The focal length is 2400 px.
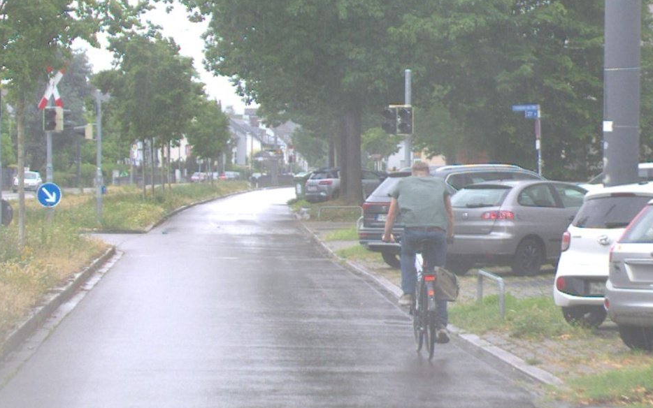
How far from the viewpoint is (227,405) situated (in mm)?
15539

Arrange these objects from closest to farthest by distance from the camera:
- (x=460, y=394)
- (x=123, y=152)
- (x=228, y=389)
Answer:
(x=228, y=389), (x=460, y=394), (x=123, y=152)

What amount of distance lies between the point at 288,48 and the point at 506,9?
293 inches

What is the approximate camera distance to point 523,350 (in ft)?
68.0

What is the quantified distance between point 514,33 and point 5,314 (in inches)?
2228

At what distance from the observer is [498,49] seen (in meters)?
74.6

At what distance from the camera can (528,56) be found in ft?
254

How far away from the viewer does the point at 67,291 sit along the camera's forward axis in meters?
26.1

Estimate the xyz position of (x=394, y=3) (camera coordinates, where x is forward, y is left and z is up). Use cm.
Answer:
(7395, -211, 614)

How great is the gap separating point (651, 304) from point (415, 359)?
217 centimetres

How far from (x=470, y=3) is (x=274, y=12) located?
353 inches

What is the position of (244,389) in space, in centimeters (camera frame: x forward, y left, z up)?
(1647, 56, -126)

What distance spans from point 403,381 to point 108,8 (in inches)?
819

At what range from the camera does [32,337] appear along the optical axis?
65.7ft

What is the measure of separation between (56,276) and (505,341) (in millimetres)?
7023

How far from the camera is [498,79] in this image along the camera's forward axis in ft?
253

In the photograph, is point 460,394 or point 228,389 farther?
point 460,394

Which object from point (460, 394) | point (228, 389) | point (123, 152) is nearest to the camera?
point (228, 389)

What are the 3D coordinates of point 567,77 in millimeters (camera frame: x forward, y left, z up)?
(76124, -7665, 4001)

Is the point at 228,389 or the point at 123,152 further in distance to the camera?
the point at 123,152

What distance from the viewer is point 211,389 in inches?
650

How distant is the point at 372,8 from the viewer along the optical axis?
7729 cm

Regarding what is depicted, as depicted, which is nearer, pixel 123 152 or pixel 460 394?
pixel 460 394
